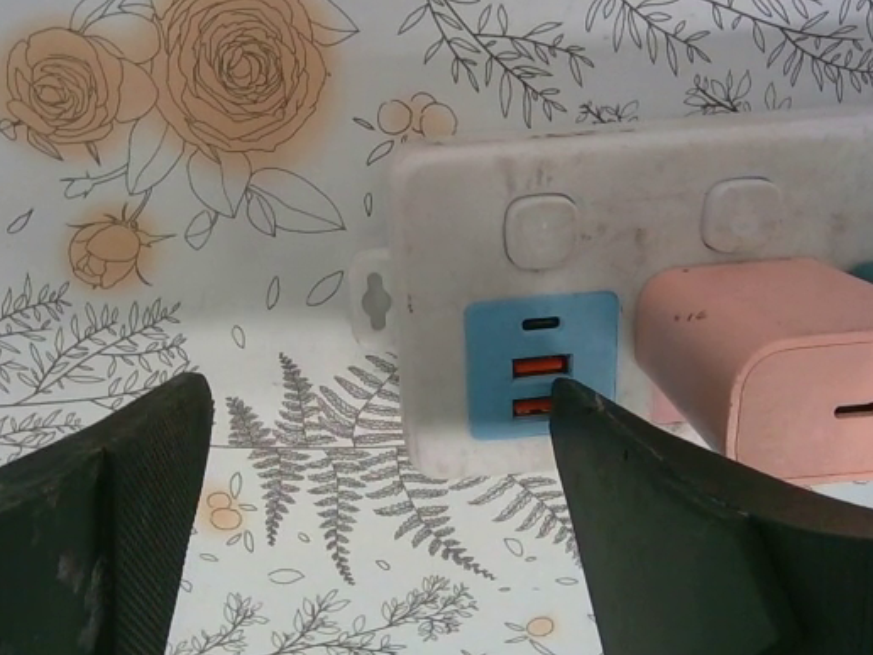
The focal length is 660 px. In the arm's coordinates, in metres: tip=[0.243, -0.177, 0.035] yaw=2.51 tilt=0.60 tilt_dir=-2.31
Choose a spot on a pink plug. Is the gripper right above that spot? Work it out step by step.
Pink plug: pixel (794, 356)
Going straight down, the gripper lands at: (371, 346)
Error right in the image ≈ 0.066 m
Error up in the image ≈ 0.021 m
Image right, in the arm's axes = (cos(yaw), sin(yaw)) = (cos(2.51), sin(2.51)) = (-0.807, 0.590)
Image up, in the arm's axes = (-sin(yaw), cos(yaw)) = (-0.590, -0.807)
Move = error right × image right + error up × image up = 0.066 × (-0.807, 0.590) + 0.021 × (-0.590, -0.807) = (-0.066, 0.022) m
Goal = tip + move = (0.243, -0.177) + (-0.066, 0.022) = (0.177, -0.155) m
Distance to move = √((-0.066)² + 0.022²) = 0.070 m
Lined up (within 0.02 m)? 0.070 ≥ 0.02, so no
